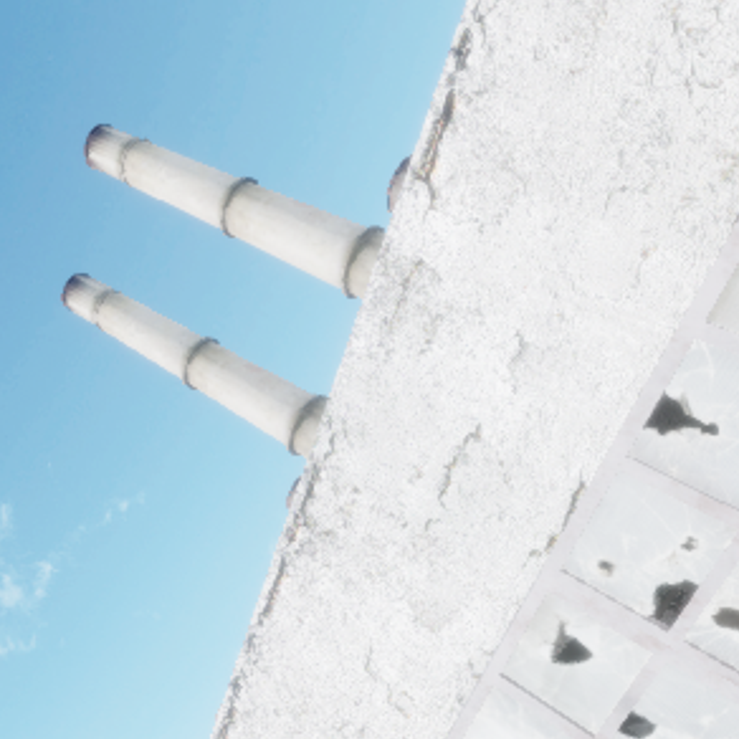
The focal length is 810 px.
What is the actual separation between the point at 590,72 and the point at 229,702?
8.50 meters

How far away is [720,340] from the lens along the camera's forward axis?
735 cm

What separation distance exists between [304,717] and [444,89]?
7386mm

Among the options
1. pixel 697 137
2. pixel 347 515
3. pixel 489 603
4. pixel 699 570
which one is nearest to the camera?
pixel 697 137

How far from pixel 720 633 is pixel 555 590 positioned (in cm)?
722

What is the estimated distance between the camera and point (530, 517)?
825 centimetres

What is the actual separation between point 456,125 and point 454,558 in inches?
166

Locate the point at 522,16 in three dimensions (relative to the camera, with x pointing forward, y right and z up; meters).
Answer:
(7.72, 1.17, 2.88)

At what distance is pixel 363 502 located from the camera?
30.0 feet

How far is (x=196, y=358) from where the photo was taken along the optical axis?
116ft

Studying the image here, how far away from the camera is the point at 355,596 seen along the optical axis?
30.8ft

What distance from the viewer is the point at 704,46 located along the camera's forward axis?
713cm

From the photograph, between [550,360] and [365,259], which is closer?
[550,360]

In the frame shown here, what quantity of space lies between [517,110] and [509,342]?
201 centimetres

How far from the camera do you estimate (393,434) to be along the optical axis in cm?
884

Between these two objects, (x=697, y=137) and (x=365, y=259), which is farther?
(x=365, y=259)

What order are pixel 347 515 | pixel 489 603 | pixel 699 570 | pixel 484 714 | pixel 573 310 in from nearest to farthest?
pixel 573 310, pixel 489 603, pixel 347 515, pixel 699 570, pixel 484 714

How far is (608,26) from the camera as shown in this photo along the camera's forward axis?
7425mm

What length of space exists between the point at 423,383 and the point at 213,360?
90.0 ft

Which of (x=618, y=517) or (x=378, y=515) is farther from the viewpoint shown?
(x=618, y=517)

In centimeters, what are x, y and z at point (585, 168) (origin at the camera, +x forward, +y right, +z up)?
(763, 171, 161)

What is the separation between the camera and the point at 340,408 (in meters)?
9.12

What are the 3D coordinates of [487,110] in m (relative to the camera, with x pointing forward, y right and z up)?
(7.95, 0.94, 2.22)
